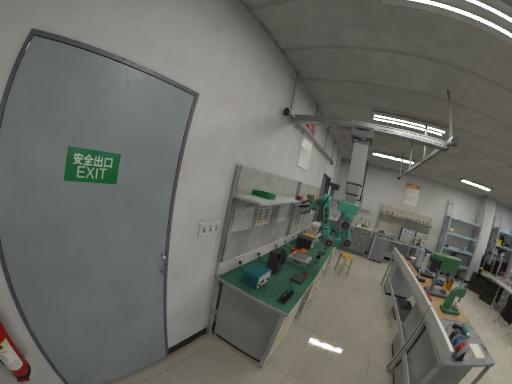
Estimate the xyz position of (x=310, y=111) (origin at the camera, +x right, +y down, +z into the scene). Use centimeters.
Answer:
(80.1, -118.3, 258.7)

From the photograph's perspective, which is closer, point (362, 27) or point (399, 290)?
point (362, 27)

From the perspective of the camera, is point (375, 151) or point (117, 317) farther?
point (375, 151)

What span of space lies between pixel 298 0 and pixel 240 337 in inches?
110.07

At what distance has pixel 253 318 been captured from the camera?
1.373 metres

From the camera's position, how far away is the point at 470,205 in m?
3.545

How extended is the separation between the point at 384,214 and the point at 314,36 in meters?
5.891

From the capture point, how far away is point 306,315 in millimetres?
2227

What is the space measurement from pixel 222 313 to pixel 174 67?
76.67 inches

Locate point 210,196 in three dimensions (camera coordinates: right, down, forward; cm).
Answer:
(-31.5, 3.1, 130.9)

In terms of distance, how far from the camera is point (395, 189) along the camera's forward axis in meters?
5.161

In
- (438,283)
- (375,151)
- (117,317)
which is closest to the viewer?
(117,317)

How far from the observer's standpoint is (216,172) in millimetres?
1304

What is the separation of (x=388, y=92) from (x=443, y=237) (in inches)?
233.37

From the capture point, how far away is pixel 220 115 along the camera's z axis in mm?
1195

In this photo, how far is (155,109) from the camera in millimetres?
797

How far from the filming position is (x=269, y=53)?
1441 millimetres

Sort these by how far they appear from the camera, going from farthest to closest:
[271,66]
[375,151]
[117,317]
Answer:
1. [375,151]
2. [271,66]
3. [117,317]

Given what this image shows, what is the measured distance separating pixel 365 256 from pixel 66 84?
22.828 ft

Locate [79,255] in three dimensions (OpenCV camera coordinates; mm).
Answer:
(-813, 292, 588)

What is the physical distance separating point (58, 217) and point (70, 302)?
459 millimetres

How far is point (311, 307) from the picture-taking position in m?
2.434

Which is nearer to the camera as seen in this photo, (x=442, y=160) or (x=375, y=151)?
(x=442, y=160)
